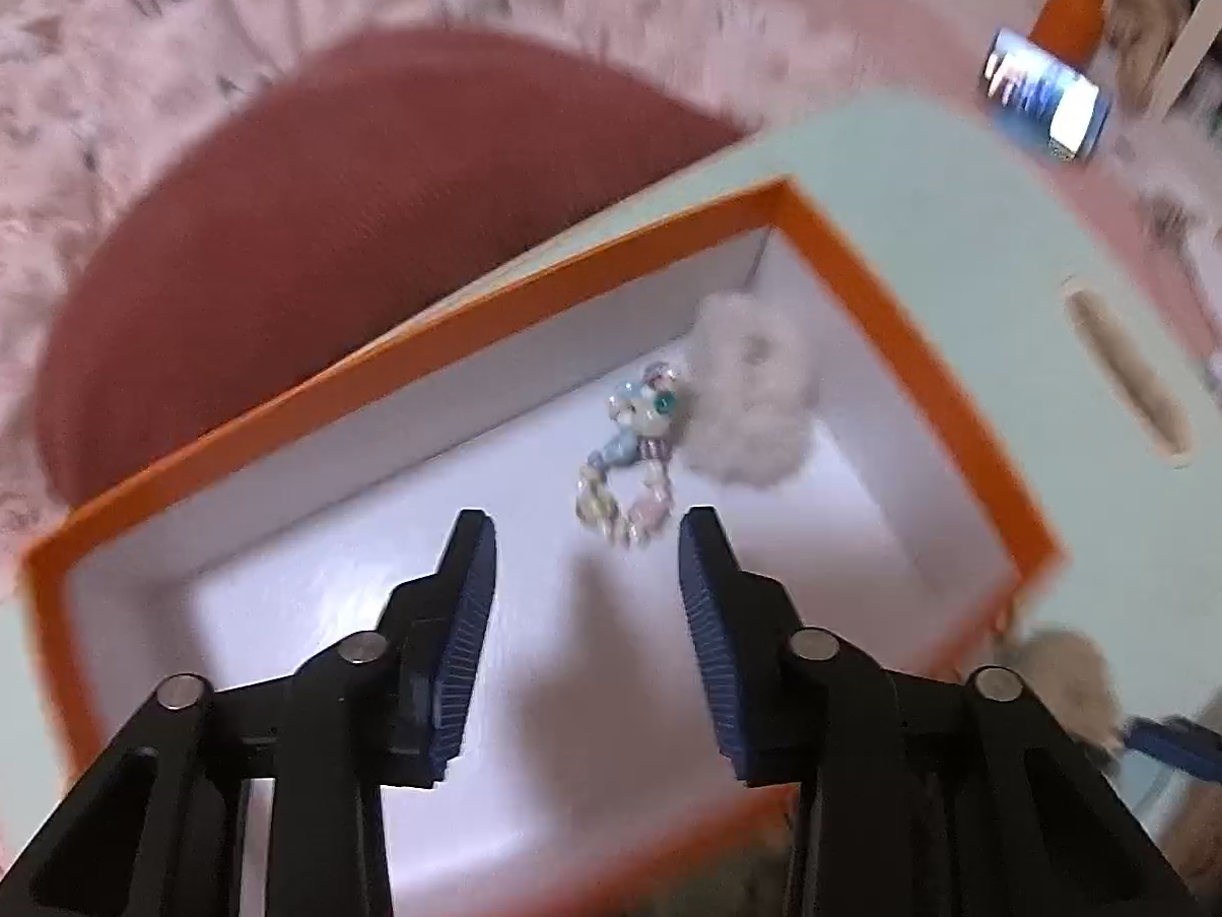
Is the pale fluffy scrunchie at (x=748, y=430) nearer to the camera than the phone, or the other way round? Tell me briefly. Answer: Closer: the pale fluffy scrunchie
What's the span of the pale fluffy scrunchie at (x=748, y=430) along its longest direction? Answer in a sentence. Answer: It's about 0.057 meters long.
How much is the width of the pale fluffy scrunchie at (x=748, y=430)? Tell me briefly. Answer: Just about 0.037 meters.
